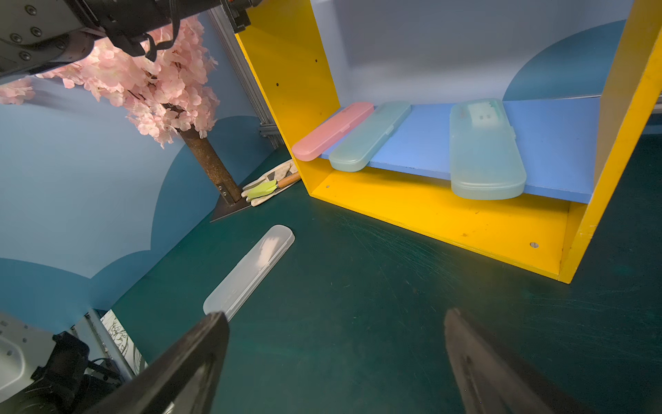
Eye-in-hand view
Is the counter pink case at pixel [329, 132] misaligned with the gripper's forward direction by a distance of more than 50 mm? no
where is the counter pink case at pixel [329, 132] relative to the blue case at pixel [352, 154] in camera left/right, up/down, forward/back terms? left by 41 mm; up by 58 mm; forward by 94 mm
